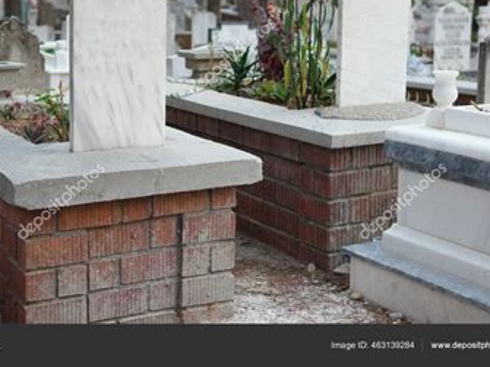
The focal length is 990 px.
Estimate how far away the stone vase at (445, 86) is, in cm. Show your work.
Endpoints: (445, 69), (445, 107)
True size ≈ 20.0 cm
Size in pixels = 107 - 69 = 38 px
Distance = focal length × true size / size in pixels = 990 × 20.0 / 38 = 521.1 cm
